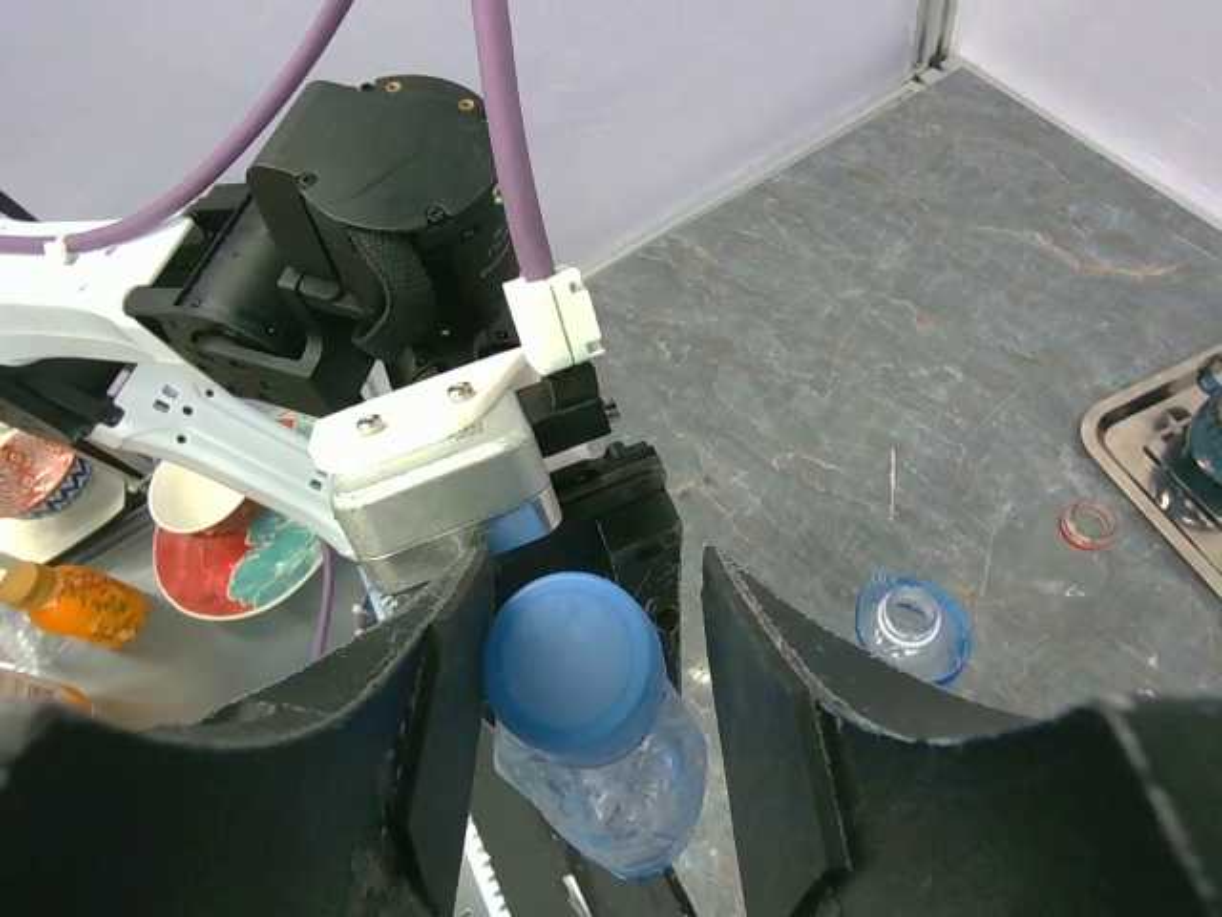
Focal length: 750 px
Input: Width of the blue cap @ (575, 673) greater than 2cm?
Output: Yes
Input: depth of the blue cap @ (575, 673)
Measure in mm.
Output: 127mm
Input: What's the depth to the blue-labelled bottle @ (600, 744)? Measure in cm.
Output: 12.5cm
